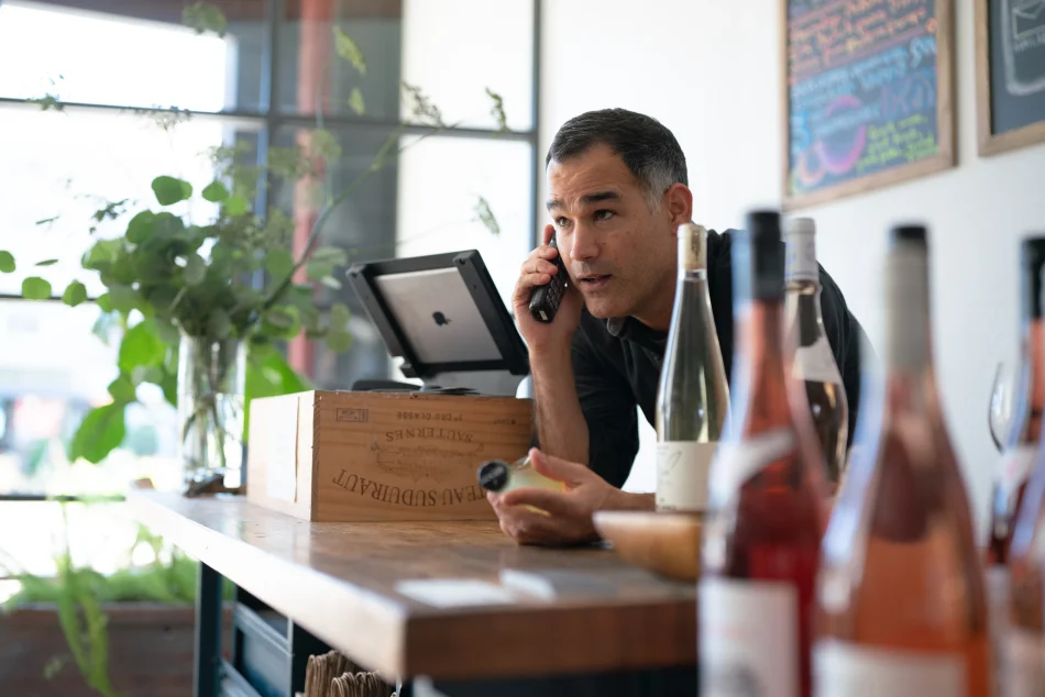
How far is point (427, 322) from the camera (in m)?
1.827
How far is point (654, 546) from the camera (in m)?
0.741
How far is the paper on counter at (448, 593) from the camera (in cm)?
69.7
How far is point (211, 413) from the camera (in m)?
2.326
